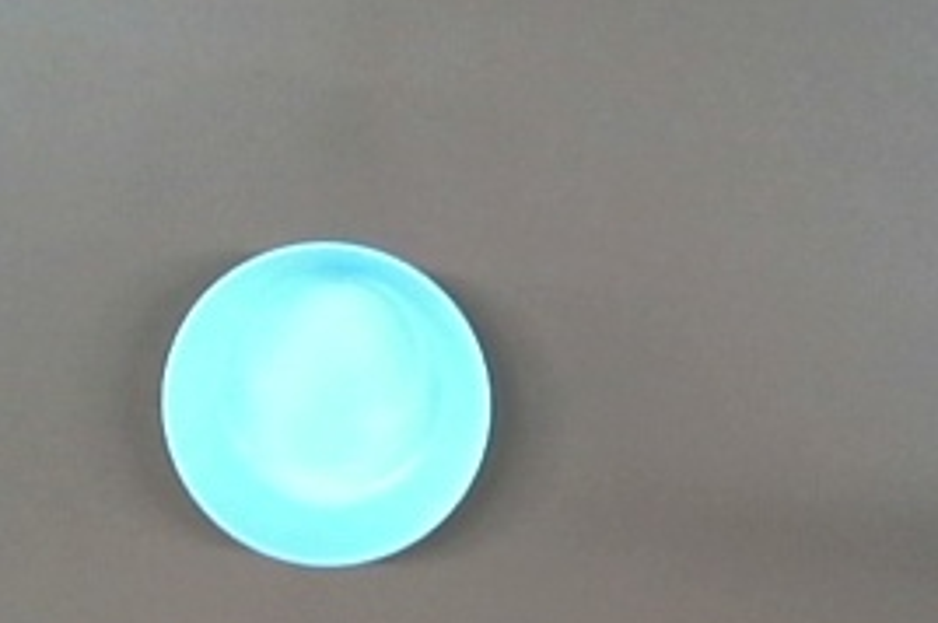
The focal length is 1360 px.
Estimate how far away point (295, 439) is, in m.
0.54
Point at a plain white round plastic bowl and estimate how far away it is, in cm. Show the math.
Location: (327, 404)
Edge pixels: (210, 289), (441, 519)
Span in the image = √((441 - 210)² + (519 - 289)²) = 326 px
Physical span ≈ 12.1 cm
Distance from the camera = focal length · physical span / span in the image = 1360 · 12.1 / 326 = 50.5 cm
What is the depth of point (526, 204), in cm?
52.1
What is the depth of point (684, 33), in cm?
50.6
